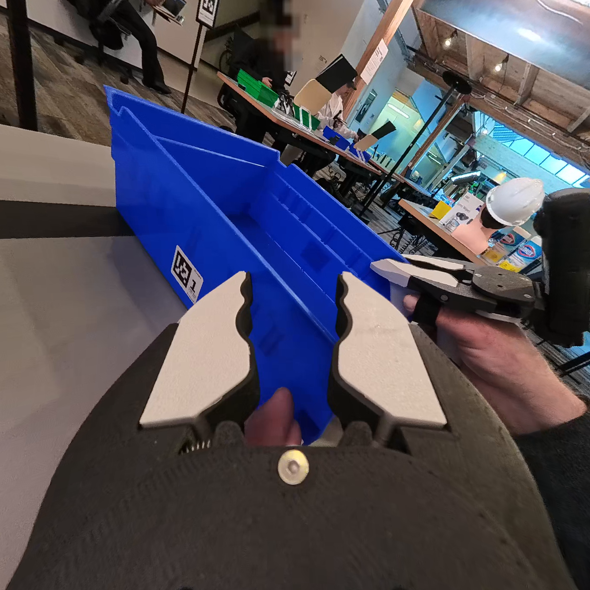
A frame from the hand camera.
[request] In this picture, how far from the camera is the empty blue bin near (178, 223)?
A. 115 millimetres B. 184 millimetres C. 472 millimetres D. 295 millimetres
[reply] B
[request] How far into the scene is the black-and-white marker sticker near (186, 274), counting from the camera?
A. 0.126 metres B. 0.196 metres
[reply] B
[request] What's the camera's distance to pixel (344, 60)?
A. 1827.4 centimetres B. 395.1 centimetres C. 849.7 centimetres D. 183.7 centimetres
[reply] D
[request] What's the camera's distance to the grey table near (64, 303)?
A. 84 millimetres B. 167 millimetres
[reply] B
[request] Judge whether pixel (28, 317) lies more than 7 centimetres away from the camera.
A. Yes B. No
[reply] A
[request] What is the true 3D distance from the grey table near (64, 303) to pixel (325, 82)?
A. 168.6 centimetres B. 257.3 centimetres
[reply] B
